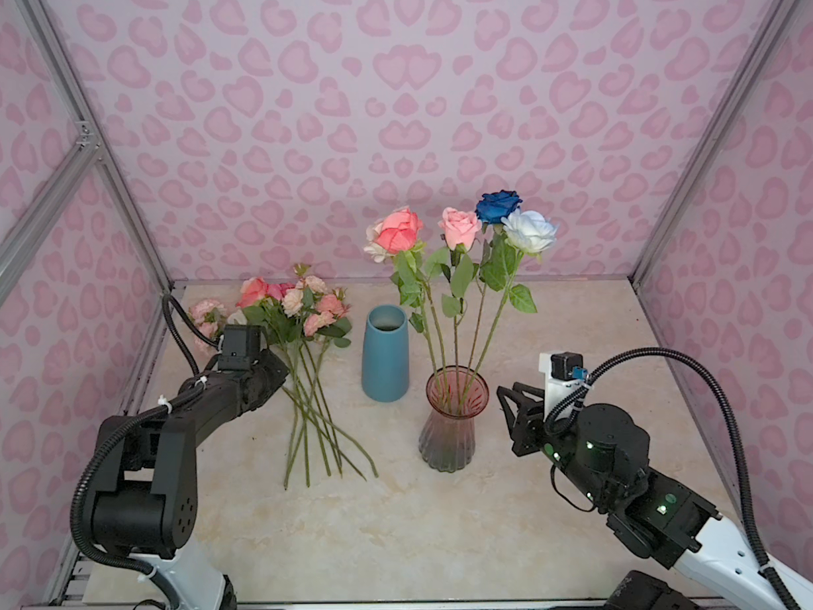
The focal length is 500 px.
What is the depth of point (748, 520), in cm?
50.5
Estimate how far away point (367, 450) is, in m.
0.95
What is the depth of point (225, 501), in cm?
88.9
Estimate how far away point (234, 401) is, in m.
0.68
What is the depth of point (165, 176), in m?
1.04
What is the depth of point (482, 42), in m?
0.86
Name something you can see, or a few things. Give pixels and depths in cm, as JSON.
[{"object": "teal ceramic vase", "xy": [385, 352], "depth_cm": 91.2}]
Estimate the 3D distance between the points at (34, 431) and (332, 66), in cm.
80.7
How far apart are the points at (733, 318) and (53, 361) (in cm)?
126.4
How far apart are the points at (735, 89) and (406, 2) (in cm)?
60.6
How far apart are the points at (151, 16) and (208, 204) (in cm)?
36.8
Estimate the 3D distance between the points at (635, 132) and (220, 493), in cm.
105.2
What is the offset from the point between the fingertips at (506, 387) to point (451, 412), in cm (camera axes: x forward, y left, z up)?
1.4, 7.9, -3.9
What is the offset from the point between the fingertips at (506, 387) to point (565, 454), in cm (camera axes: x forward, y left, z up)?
-12.4, -4.0, -6.6
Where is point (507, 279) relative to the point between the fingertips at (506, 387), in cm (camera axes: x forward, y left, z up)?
-1.9, 0.4, 15.9
